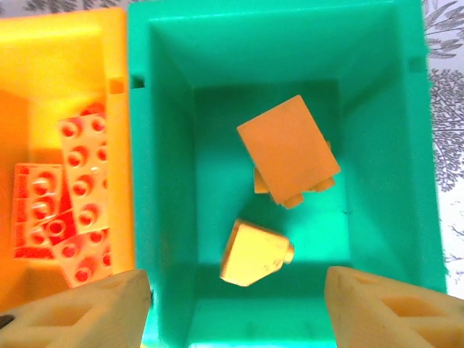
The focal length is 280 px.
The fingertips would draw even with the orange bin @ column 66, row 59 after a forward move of 8.2 cm.
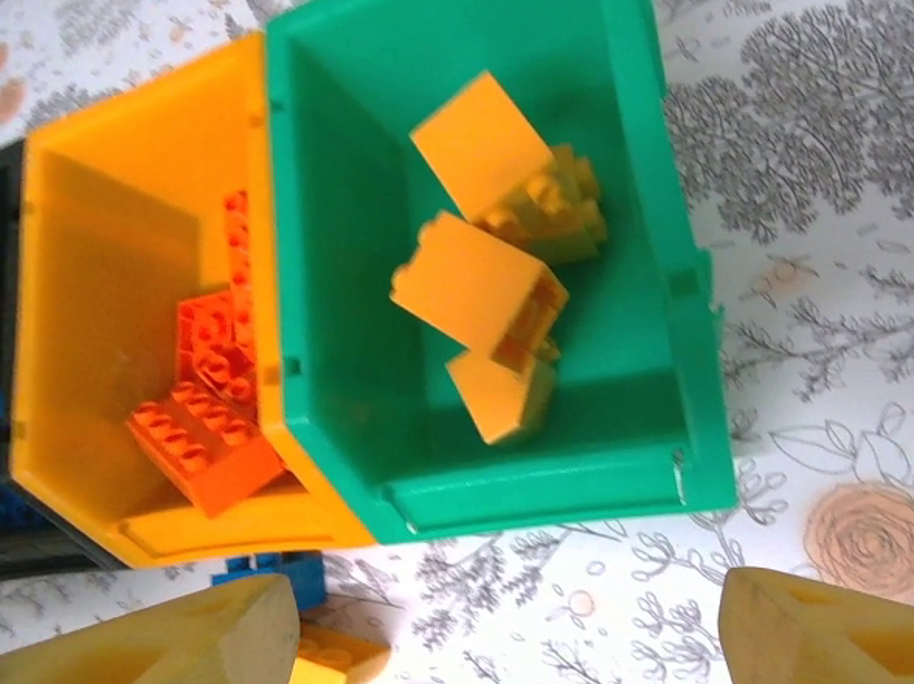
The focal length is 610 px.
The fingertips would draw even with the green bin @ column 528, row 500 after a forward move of 8.5 cm.
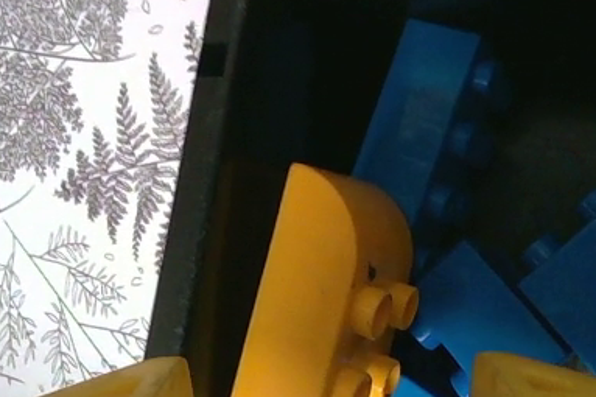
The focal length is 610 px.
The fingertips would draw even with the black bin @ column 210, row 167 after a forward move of 3.3 cm.
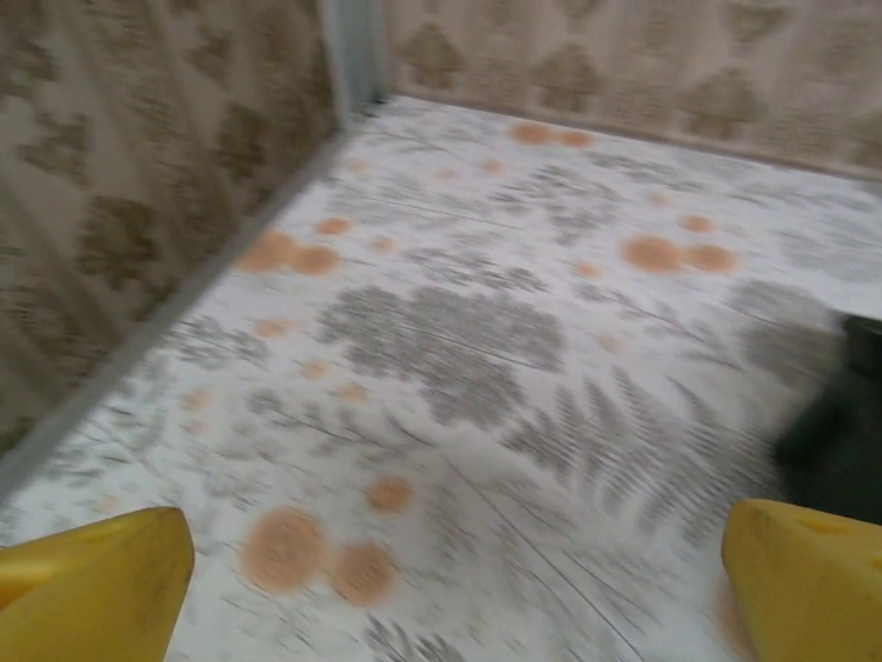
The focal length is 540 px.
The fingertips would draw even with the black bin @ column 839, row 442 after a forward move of 10.9 cm.
